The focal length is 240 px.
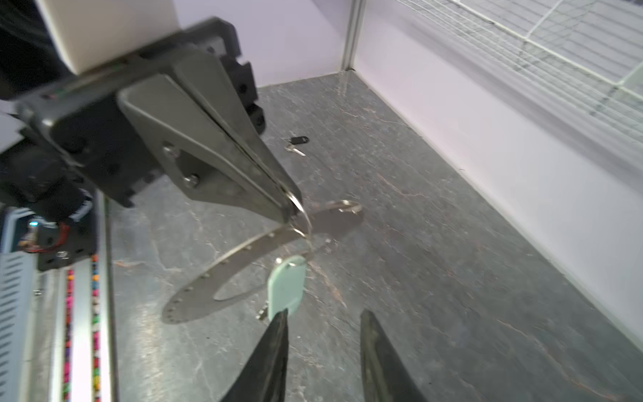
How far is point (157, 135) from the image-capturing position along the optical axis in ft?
0.341

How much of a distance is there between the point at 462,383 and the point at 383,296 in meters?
0.145

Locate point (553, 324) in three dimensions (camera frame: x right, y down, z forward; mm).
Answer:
(386, 192, 411)

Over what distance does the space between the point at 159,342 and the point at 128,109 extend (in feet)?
1.150

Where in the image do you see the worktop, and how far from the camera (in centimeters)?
(460,278), 43.7 centimeters

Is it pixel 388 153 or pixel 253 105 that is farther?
pixel 388 153

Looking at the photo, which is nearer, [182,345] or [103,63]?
[103,63]

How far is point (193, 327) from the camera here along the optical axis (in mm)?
352

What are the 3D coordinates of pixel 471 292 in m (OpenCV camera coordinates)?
(0.261, 0.147, 0.427)

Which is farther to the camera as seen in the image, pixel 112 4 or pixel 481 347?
pixel 481 347

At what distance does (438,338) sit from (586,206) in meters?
0.356

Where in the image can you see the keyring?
(236, 251)

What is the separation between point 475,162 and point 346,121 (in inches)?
13.13

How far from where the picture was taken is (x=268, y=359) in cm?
7.4

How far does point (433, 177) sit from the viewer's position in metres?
0.570

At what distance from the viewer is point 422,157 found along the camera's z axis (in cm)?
60.5

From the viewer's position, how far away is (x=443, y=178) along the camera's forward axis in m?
0.572

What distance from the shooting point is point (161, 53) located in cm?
11.3

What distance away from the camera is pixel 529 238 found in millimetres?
503
